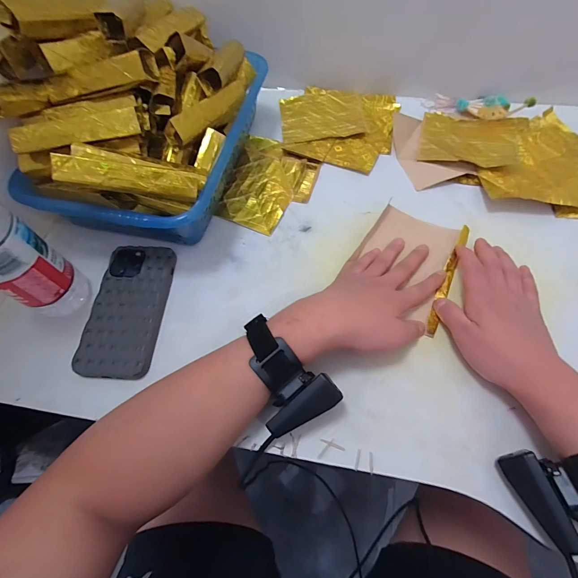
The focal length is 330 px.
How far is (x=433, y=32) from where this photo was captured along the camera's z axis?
621 mm

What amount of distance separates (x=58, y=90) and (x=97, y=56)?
0.197ft

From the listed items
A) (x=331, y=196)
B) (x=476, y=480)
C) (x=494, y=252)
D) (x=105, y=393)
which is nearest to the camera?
(x=476, y=480)

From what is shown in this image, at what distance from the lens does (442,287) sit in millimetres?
387

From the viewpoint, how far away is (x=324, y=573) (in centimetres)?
82.5

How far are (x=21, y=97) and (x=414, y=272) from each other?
0.468 meters

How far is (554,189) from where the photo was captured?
42.0 cm

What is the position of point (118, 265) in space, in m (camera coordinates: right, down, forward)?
(-0.210, -0.029, 0.406)

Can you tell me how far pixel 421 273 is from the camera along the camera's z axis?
1.282 feet

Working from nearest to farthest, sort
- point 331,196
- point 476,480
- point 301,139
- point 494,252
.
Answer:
point 476,480
point 494,252
point 331,196
point 301,139

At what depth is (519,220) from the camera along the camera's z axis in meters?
0.430

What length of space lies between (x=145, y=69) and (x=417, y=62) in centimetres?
54.4

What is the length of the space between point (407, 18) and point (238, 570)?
0.957 metres

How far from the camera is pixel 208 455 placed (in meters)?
0.271

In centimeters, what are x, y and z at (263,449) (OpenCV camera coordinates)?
(-2.4, 15.0, 30.7)

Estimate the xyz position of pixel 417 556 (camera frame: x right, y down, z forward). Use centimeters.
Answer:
(18.8, 39.0, 47.8)

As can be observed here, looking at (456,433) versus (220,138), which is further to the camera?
(220,138)

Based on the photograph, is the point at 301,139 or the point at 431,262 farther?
the point at 301,139

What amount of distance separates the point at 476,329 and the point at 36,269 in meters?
0.432

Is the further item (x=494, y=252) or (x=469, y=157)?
(x=469, y=157)

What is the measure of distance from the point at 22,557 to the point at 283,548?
2.812ft

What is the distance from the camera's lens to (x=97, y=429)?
0.892 ft

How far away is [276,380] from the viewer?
28.2 cm
